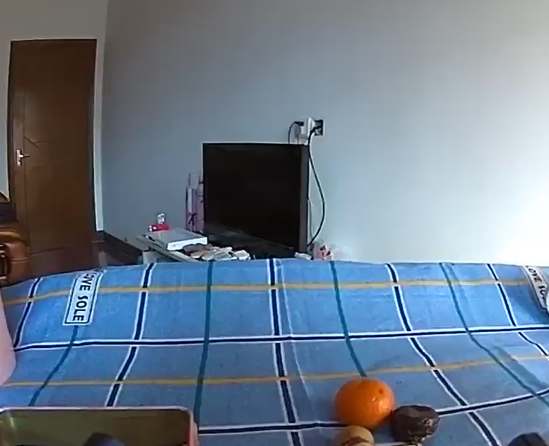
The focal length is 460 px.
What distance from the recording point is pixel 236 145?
6.873 ft

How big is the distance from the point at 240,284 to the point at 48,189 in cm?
414.1

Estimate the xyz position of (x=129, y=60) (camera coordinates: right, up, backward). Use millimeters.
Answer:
(-1229, 1415, -3580)

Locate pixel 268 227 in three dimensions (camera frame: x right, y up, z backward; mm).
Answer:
(-28, -17, -1967)

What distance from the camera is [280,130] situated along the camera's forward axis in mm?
2120

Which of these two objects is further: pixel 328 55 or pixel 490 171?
pixel 328 55

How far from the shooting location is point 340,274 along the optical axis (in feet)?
1.851

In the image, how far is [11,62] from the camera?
3.596 m

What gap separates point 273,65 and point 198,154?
0.836m

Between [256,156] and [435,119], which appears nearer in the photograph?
[435,119]

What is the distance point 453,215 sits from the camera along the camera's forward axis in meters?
1.448

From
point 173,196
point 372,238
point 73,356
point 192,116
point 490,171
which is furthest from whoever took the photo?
point 173,196

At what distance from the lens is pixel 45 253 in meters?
4.048

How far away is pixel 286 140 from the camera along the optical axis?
6.876ft

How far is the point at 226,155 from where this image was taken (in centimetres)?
216.8

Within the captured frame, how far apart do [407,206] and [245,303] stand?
1.201m

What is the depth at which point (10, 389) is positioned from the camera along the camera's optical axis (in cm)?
36.5

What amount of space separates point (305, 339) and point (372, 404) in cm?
17.2

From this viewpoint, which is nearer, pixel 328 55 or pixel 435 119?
pixel 435 119

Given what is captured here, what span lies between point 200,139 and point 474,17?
177.8cm

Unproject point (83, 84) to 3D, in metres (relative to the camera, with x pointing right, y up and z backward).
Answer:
(-1.888, 1.430, -4.120)

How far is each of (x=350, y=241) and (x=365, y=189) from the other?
226 mm

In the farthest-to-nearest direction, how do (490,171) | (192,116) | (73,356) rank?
(192,116), (490,171), (73,356)
